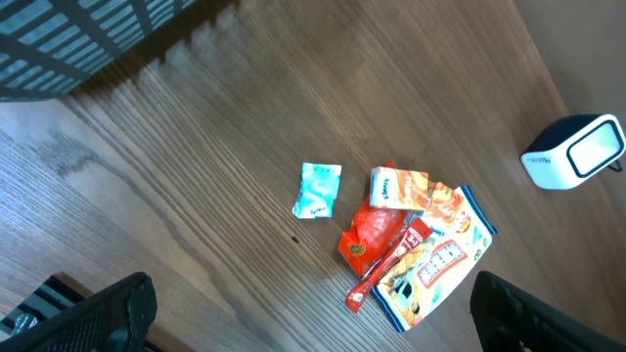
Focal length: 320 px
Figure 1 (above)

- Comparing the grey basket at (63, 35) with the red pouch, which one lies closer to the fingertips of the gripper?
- the grey basket
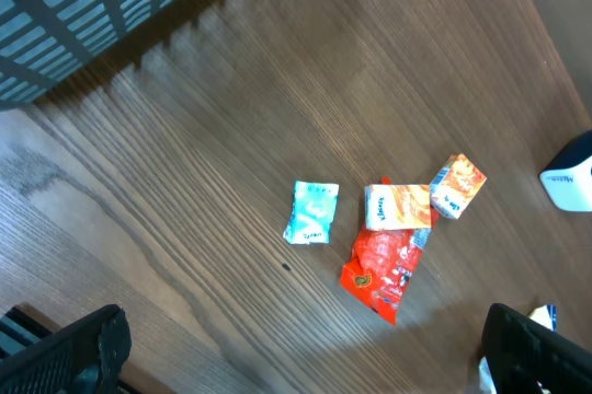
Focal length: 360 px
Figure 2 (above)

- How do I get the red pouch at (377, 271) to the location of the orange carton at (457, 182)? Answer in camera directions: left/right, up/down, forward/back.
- right: 113 millimetres, up: 111 millimetres, forward: 35 millimetres
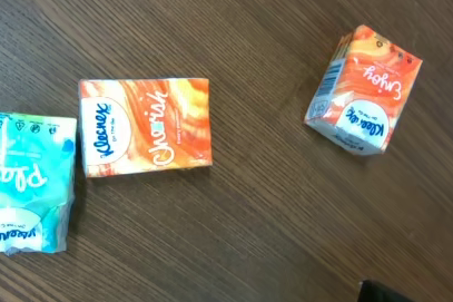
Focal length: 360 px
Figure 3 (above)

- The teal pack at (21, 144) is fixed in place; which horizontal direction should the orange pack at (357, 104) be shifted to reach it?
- left
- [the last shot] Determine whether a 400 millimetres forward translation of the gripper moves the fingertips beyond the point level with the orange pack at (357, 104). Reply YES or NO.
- YES
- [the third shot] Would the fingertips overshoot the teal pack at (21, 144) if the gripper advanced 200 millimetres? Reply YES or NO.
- YES
